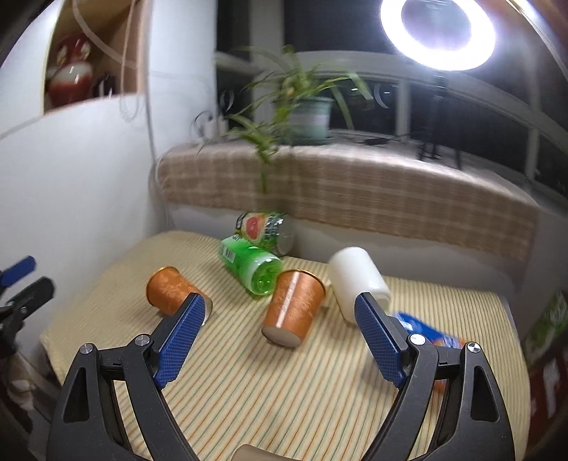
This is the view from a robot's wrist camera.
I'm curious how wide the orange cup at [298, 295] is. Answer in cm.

From the image, the width of the orange cup at [298, 295] is estimated at 5.9 centimetres.

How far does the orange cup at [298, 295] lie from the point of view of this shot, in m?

Seen from the camera, the orange cup at [298, 295] lies at a depth of 0.257 metres.

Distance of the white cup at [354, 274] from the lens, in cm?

The camera sees the white cup at [354, 274] at a depth of 27.6 centimetres.

